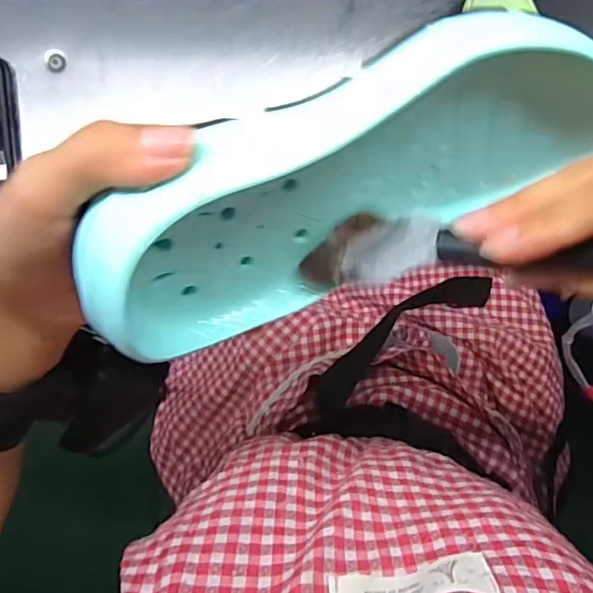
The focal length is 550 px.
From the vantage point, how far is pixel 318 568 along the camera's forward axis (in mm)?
226

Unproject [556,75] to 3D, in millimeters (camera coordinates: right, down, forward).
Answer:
(102, -87, 201)

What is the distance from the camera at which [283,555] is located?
0.803ft

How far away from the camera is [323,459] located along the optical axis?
321mm

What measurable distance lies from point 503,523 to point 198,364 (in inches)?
14.66

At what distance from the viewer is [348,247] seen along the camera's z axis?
0.697 feet

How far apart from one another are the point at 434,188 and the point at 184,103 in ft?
1.224

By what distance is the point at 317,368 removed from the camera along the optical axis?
0.426 m

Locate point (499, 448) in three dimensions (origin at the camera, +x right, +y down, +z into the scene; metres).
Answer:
(0.158, 0.117, 0.410)

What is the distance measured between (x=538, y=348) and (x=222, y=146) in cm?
42.2

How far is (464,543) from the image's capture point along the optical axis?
0.238 meters

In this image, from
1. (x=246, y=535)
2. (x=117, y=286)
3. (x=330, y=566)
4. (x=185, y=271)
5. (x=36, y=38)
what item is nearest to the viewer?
(x=117, y=286)

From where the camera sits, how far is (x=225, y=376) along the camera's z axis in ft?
1.725

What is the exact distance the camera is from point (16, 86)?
0.545m

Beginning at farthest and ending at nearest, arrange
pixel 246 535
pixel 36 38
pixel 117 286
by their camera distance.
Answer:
pixel 36 38 > pixel 246 535 > pixel 117 286

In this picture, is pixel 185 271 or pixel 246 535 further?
pixel 246 535

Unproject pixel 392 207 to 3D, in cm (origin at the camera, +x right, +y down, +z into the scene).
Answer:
(4.1, -3.8, 22.5)

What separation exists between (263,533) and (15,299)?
0.144 metres

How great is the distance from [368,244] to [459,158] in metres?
0.059

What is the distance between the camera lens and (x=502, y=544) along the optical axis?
23.6cm

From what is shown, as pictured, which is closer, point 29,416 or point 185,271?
point 185,271

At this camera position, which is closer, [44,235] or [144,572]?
[44,235]

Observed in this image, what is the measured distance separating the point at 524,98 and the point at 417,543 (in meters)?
0.197
